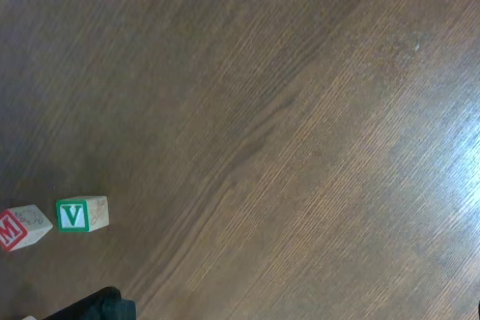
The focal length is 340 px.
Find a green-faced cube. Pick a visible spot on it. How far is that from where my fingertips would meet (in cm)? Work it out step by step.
Where the fingertips would meet: at (288, 309), depth ~ 9.5 cm
Green-faced cube: at (81, 210), depth ~ 30.4 cm
Ahead = object depth - fingertip depth = 30.4 - 9.5 = 20.9 cm
Right of the fingertips ~ -18.9 cm
Down from the fingertips ~ -1.2 cm
Straight-line distance = sqrt(ahead**2 + right**2 + down**2) = sqrt(20.9**2 + (-18.9)**2 + (-1.2)**2) = 28.2 cm
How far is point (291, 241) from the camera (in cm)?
32.2
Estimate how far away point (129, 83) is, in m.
0.318
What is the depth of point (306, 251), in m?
0.322
